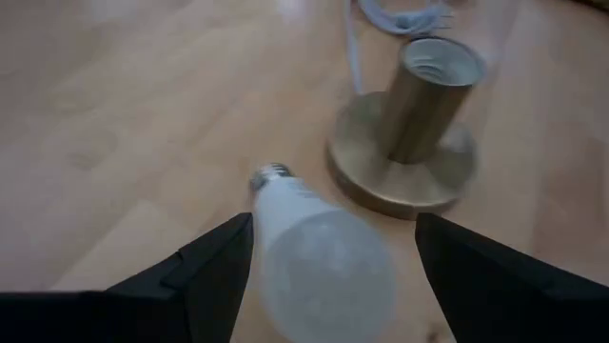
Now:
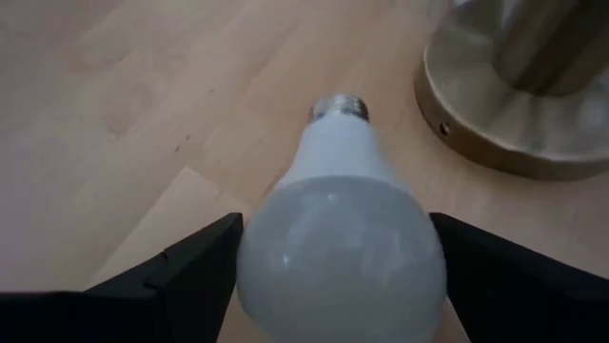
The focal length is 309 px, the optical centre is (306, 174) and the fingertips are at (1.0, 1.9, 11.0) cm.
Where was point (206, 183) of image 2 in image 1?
[158, 213]
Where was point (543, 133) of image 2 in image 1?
[407, 189]
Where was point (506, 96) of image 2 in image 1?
[384, 164]
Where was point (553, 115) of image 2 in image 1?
[413, 176]
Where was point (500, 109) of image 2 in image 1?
[380, 172]
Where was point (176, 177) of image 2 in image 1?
[133, 207]
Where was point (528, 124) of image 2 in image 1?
[398, 183]
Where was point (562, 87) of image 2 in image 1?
[415, 157]
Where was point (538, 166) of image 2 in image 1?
[405, 210]
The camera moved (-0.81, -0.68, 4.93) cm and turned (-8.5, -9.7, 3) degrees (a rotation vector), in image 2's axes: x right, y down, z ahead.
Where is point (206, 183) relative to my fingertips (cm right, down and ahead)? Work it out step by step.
In image 1: (158, 213)
Lens distortion: small, but there's too little parallax to triangulate reliably
Depth by eye ≈ 14.0 cm
Right of the camera = (x - centre x) * depth / focal length = (206 - 306) * 14.0 / 309 = -4.5 cm
Down from the camera = (y - centre y) * depth / focal length = (183 - 174) * 14.0 / 309 = 0.4 cm
From the fingertips = (right, down, depth) - fingertips = (-4.5, 0.4, 14.0) - (1.0, 1.9, 11.0) = (-5.5, -1.5, 3.0) cm
Is that point where the fingertips would close? no
